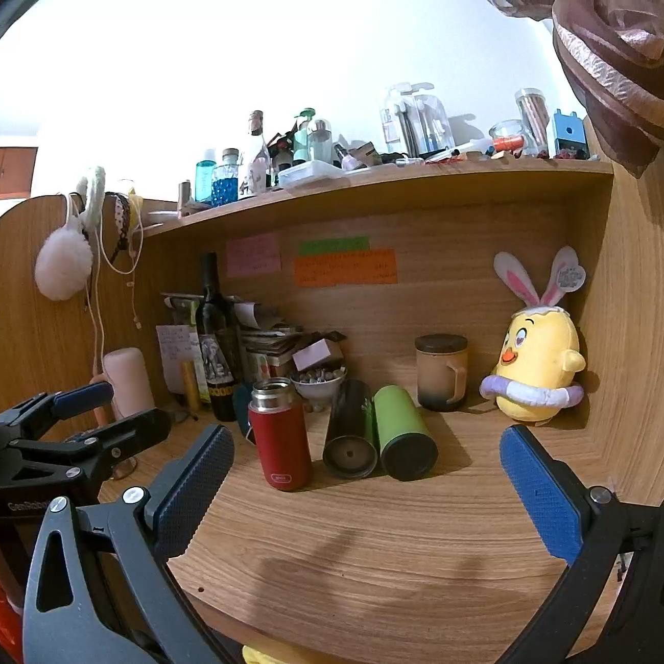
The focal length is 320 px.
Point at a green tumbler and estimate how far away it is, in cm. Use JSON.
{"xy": [407, 446], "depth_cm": 33.6}
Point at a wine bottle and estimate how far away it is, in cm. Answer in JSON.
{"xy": [214, 319], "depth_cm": 48.4}
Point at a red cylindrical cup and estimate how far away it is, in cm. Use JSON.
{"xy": [276, 411], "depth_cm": 31.2}
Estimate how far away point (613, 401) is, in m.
0.300
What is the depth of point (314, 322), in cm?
64.1
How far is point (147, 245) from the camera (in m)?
0.511
